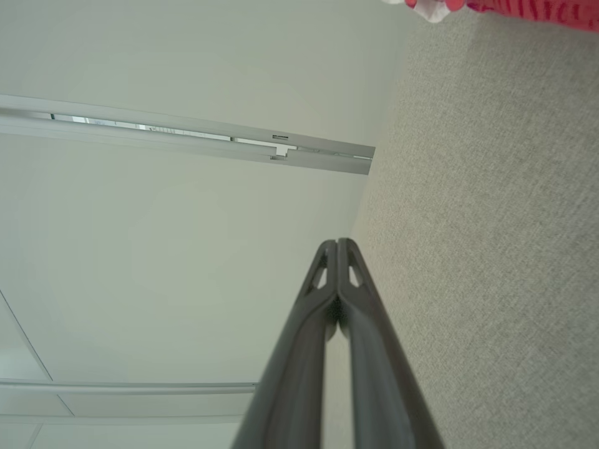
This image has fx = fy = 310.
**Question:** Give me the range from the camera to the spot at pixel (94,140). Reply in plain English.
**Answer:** Maybe 60.8 cm.

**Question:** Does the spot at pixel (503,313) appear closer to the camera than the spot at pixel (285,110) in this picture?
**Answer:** Yes

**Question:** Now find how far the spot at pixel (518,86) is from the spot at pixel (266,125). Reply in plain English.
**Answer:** Close to 50.6 cm.

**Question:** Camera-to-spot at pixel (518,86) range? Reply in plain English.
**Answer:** Approximately 16.1 cm.

